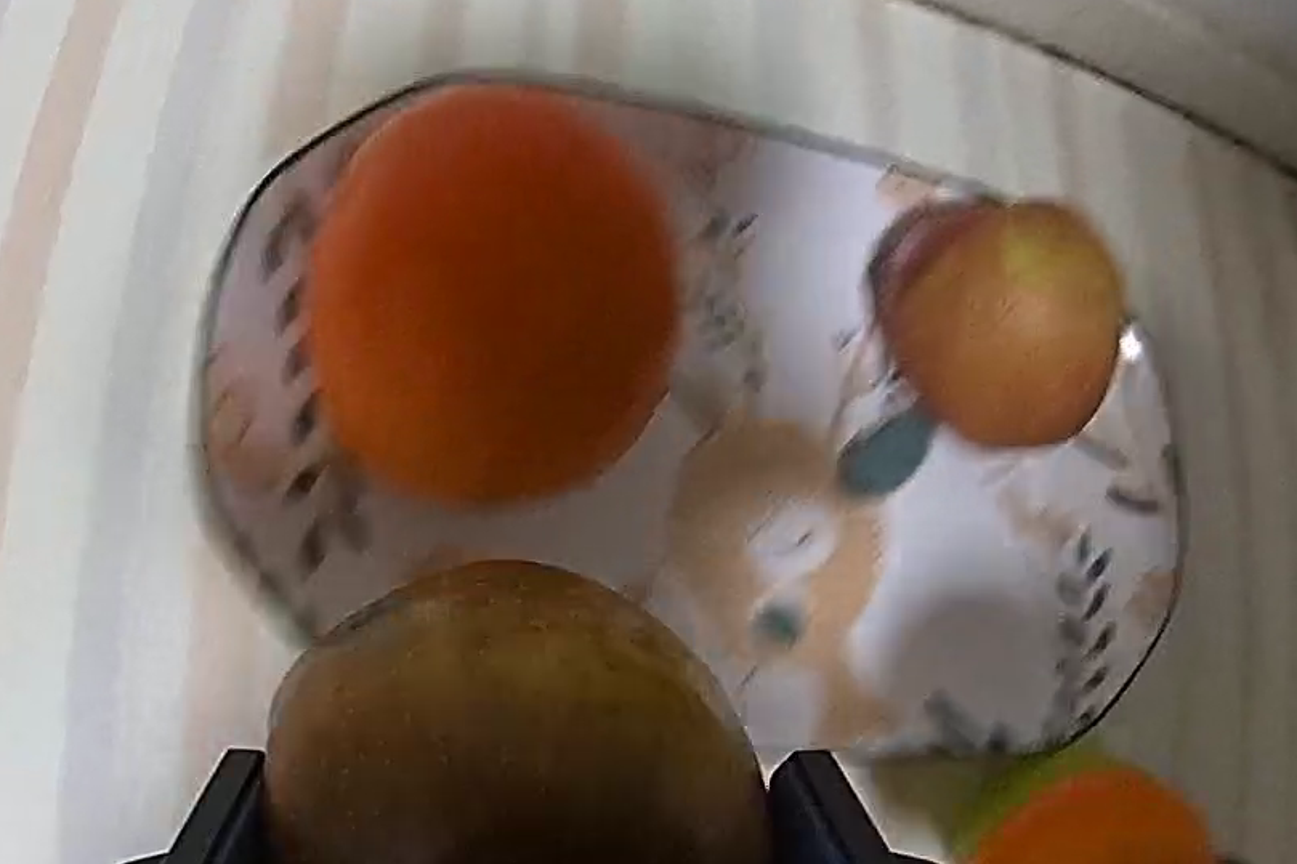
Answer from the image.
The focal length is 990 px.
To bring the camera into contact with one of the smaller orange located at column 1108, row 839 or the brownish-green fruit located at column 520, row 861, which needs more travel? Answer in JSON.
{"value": "the smaller orange"}

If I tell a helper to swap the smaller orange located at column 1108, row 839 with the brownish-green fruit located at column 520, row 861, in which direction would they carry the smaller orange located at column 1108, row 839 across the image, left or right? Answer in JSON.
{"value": "left"}

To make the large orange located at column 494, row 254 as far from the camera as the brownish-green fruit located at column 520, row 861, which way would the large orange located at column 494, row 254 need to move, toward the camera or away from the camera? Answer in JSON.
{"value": "toward the camera"}

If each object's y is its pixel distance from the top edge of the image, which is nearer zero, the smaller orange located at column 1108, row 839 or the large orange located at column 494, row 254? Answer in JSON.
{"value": "the large orange"}

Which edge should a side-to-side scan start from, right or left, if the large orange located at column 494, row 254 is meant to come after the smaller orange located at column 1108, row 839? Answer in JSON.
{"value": "right"}

